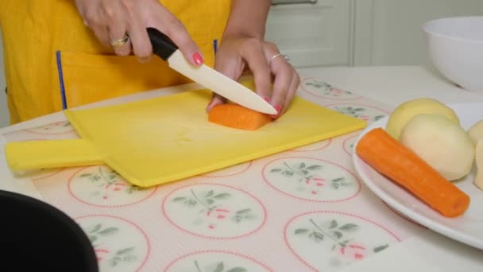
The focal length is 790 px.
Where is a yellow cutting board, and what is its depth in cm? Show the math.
Location: (174, 137)
Endpoints: (5, 150), (365, 125)
Span in the image = √((365 − 5)² + (150 − 125)²) = 361 px
Actual span ≈ 42.1 cm
Depth = focal length × actual span ÷ span in the image = 790 × 42.1 ÷ 361 = 92.1 cm
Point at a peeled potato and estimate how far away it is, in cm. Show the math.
Location: (440, 144)
Endpoints: (407, 122), (470, 167)
Span in the image = √((470 − 407)² + (167 − 122)²) = 77 px
Actual span ≈ 7.7 cm
Depth = focal length × actual span ÷ span in the image = 790 × 7.7 ÷ 77 = 79.0 cm
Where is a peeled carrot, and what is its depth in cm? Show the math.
Location: (411, 172)
Endpoints: (361, 137), (465, 210)
Span in the image = √((465 − 361)² + (210 − 137)²) = 127 px
Actual span ≈ 12.3 cm
Depth = focal length × actual span ÷ span in the image = 790 × 12.3 ÷ 127 = 76.5 cm
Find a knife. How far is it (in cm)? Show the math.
Location: (207, 75)
Endpoints: (147, 29), (274, 114)
Span in the image = √((274 − 147)² + (114 − 29)²) = 153 px
Actual span ≈ 18.9 cm
Depth = focal length × actual span ÷ span in the image = 790 × 18.9 ÷ 153 = 97.6 cm
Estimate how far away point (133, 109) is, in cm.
102.4
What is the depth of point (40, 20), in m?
1.106
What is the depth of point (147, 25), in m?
1.004
